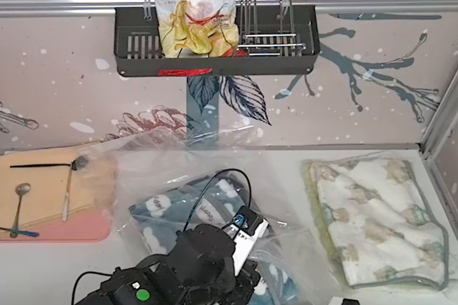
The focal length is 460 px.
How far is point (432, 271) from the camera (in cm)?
92.4
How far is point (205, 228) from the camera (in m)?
0.574
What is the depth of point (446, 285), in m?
0.940
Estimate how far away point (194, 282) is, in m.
0.561
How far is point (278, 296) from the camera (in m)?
0.868
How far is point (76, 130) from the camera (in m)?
1.236
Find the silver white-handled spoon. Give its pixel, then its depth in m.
(64, 216), 1.086 m
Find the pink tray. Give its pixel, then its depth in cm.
(91, 223), 108.2 cm
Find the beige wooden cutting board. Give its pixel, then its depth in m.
(65, 179), 1.170 m
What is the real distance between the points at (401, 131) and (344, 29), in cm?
36.8
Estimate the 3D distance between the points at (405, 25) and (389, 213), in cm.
42.3
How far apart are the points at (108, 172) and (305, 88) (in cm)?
54.3
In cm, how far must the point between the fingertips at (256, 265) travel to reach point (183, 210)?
28.9
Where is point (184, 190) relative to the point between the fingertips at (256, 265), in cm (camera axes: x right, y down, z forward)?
-11.6, -11.8, 29.7
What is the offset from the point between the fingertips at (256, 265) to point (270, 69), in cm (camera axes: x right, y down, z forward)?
5.8, -36.4, 18.9
